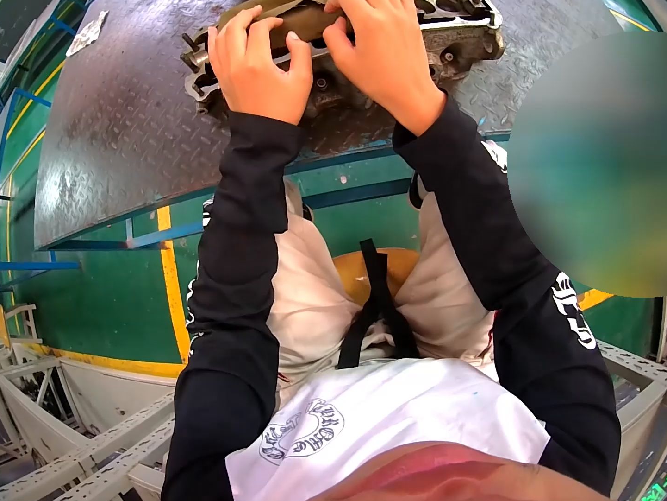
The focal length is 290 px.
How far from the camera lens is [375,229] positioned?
895 mm

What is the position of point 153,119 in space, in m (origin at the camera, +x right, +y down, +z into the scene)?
(-0.341, -0.244, 0.415)

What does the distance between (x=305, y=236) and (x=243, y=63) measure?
256mm

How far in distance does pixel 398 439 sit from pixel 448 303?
212mm

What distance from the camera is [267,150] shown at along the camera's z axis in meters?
0.244

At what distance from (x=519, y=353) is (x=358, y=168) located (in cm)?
92.7

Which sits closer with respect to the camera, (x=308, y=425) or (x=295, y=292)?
(x=308, y=425)

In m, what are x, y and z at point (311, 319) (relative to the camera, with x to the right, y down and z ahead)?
(-0.033, 0.101, 0.407)

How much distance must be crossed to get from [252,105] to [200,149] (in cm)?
23.3

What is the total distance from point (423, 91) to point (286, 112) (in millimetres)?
123

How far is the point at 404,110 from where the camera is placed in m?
0.214

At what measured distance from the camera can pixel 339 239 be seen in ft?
2.823

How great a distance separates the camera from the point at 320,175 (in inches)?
42.60

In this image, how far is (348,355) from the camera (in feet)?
1.365

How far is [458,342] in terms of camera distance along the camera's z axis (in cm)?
37.5

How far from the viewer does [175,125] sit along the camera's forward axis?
0.409 meters

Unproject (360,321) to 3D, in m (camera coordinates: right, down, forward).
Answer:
(0.045, 0.118, 0.459)

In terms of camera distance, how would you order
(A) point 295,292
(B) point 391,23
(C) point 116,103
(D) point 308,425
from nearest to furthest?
(B) point 391,23, (D) point 308,425, (A) point 295,292, (C) point 116,103

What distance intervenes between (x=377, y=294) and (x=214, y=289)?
322 millimetres

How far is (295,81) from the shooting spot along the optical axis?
0.218 metres

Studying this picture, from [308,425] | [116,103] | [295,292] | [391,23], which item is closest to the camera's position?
[391,23]
